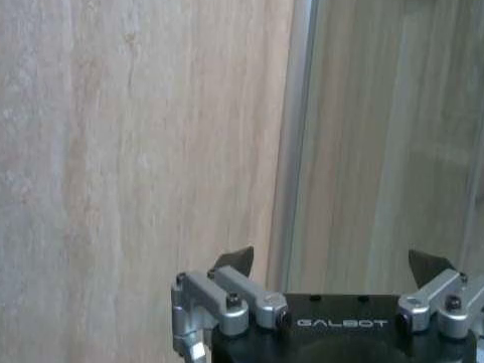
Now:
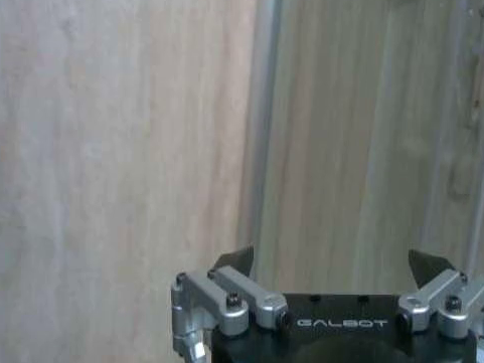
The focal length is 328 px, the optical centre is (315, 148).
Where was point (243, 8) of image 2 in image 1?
[280, 17]
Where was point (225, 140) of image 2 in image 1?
[262, 147]
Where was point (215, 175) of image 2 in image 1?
[253, 183]
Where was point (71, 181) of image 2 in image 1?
[130, 193]
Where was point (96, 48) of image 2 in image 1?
[154, 61]
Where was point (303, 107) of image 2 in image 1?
[339, 114]
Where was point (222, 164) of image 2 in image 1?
[259, 171]
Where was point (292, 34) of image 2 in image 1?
[327, 42]
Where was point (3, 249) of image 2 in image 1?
[72, 262]
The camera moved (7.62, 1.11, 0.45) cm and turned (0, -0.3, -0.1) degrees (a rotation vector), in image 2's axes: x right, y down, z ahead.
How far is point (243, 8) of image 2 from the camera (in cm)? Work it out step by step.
Match in image 1: (280, 17)
Lens distortion: small, but non-square pixels can throw off triangulation
Depth ≈ 63.0 cm
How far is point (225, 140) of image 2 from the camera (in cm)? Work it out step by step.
Match in image 1: (262, 147)
Lens distortion: small
With the camera's turn undone = (262, 147) rotated by (0, 0.3, 0.1) degrees = (264, 147)
Shift in x = 264 - 225 = 39 px
Pixels from centre = 264 - 315 = -51 px
Depth = (focal length · move right - pixels from centre · move ahead) / shift = (328 · 7.62 - (-51) · 0.45) / 39 = (2499.36 - (-22.95)) / 39 = 2522.31 / 39 = 64.7 cm
